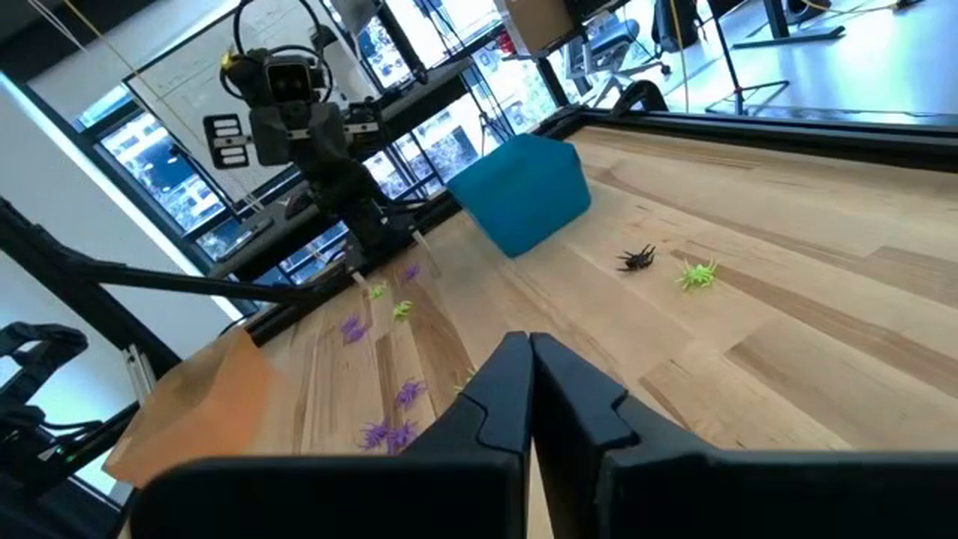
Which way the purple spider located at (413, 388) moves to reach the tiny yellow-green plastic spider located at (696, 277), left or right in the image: right.
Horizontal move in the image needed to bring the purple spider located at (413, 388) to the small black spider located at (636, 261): right.
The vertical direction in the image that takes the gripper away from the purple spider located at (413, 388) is up.
